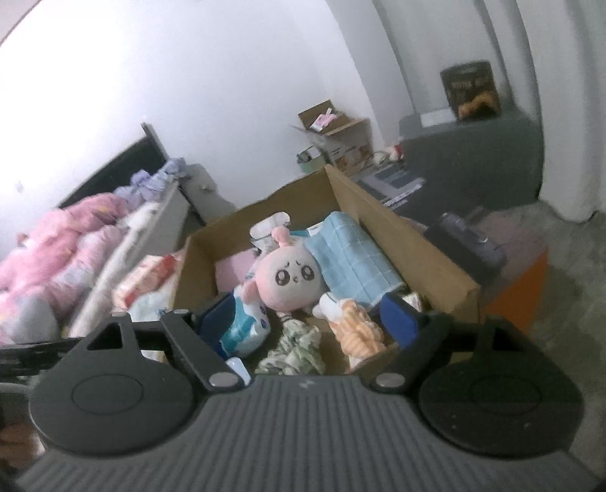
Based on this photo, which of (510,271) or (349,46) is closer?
(510,271)

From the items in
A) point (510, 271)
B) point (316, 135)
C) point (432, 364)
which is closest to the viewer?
point (432, 364)

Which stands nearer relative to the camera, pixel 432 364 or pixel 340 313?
pixel 432 364

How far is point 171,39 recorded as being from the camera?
149.8cm

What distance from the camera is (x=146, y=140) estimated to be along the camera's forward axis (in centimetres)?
172.7

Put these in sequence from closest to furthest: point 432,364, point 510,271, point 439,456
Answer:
point 439,456 → point 432,364 → point 510,271

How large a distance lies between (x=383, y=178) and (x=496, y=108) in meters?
0.521

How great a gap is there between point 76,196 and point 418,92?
104.07 inches

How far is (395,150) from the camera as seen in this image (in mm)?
1469

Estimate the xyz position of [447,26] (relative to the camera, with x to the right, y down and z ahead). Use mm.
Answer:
(620, -932, 891)

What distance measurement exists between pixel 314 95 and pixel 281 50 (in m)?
0.418

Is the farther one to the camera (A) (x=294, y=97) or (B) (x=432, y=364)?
(A) (x=294, y=97)

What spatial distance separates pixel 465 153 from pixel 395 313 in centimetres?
108.1

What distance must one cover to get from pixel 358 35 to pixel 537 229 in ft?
4.290

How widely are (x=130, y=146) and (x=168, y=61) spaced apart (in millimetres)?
687

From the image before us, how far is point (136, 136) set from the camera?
1.755 meters

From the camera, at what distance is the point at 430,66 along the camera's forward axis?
1.172 meters

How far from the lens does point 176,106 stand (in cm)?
171.4

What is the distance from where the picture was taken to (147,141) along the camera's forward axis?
1.731m

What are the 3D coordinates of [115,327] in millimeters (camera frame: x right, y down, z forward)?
(-62, 30, 72)

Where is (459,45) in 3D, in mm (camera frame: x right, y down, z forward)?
(668, -838, 913)

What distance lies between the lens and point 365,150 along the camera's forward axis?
5.588 feet

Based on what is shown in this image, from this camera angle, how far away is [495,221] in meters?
0.464
